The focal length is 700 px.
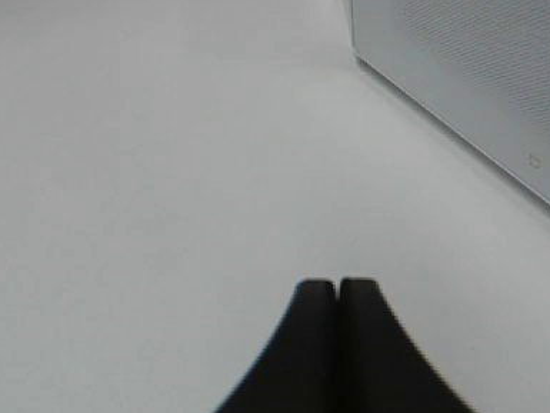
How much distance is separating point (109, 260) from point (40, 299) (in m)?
0.044

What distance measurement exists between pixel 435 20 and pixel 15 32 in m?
0.379

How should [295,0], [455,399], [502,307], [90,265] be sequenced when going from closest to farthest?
[455,399] < [502,307] < [90,265] < [295,0]

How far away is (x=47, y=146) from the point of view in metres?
0.527

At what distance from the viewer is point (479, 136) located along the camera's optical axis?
0.452 meters

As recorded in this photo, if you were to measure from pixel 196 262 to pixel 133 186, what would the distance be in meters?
0.082

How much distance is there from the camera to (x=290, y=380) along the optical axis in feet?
0.284

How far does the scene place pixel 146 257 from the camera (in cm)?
45.4

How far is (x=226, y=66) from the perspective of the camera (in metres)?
0.559

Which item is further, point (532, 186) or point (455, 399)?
point (532, 186)

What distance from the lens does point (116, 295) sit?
1.444ft

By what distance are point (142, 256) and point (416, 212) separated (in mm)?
175

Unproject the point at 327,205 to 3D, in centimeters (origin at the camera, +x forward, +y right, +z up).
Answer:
(46.0, 3.4, 0.1)

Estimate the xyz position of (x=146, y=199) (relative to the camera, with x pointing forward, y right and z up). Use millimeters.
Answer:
(484, -86, 5)

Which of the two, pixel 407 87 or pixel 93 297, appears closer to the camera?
pixel 93 297

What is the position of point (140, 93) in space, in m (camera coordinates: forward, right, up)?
(0.551, -0.103, 0.088)

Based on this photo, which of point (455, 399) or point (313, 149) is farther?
point (313, 149)

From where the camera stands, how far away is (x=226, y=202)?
47.3 cm

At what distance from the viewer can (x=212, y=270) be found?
17.37 inches

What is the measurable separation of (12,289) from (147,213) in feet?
0.298

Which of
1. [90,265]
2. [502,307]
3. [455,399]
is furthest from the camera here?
[90,265]

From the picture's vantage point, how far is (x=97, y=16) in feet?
2.037

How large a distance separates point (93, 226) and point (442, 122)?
0.247 meters
